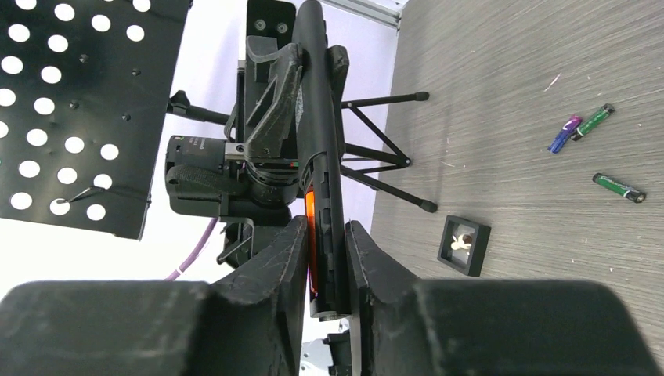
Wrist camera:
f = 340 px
**Question:** Does the camera see the surface at (523,215) at a greater distance than the surface at (279,105)? Answer yes or no.
**Answer:** Yes.

**Question:** The surface at (324,37) and the surface at (592,141): which of them is farther from the lens?
**Answer:** surface at (592,141)

**Question:** I want to know how far the surface at (118,66) is from the surface at (523,215). Answer in centimeters. Leave out the unit.
**Answer:** 56.3

**Question:** Please determine how far apart the surface at (592,141) and the surface at (444,224) are. Answer in centimeters. Leave out the unit.
**Answer:** 23.8

**Question:** the surface at (444,224) vs the surface at (275,117), which is further away
**Answer:** surface at (444,224)

**Question:** Work out how far the surface at (275,117) is from the surface at (324,37). Answer in centimeters. Leave out the unit.
**Answer:** 4.7

**Question:** Please tell me the depth of the surface at (118,66) as seen from the camera. Answer in centimeters. Leave out the unit.
**Answer:** 46.4

